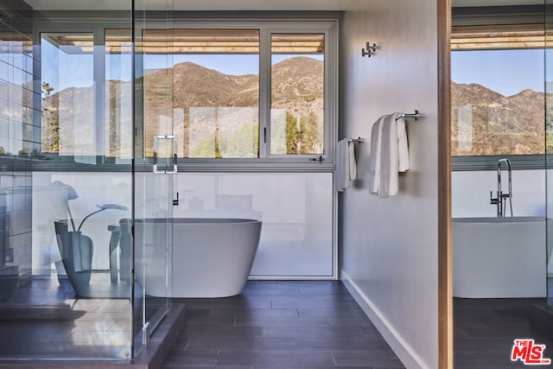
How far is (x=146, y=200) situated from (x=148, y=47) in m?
0.78

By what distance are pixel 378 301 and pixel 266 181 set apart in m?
1.99

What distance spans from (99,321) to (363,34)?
2769 mm

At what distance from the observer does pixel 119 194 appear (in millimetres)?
2215

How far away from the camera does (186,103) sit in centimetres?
482

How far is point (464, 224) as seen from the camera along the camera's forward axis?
1739 mm

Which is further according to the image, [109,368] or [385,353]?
[385,353]

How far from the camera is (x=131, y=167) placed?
217cm

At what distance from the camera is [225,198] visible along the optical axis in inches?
185

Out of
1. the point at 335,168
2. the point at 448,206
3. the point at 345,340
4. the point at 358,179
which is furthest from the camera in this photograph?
the point at 335,168

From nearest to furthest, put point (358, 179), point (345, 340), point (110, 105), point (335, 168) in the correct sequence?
point (110, 105)
point (345, 340)
point (358, 179)
point (335, 168)

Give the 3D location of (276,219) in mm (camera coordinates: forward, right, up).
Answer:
(4715, -4, -346)

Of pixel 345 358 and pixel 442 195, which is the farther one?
pixel 345 358

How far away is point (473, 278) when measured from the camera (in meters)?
1.67

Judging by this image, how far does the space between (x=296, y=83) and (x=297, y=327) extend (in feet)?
8.64

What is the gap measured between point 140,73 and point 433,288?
65.7 inches

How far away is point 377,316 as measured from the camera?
307cm

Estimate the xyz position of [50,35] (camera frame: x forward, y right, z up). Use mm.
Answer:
(2703, -1295, 852)

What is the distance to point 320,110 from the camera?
4.82 metres

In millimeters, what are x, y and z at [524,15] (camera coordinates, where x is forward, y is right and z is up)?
(1504, 790, 540)

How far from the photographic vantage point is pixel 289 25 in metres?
4.77

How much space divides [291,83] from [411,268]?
114 inches

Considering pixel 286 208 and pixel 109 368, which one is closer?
pixel 109 368
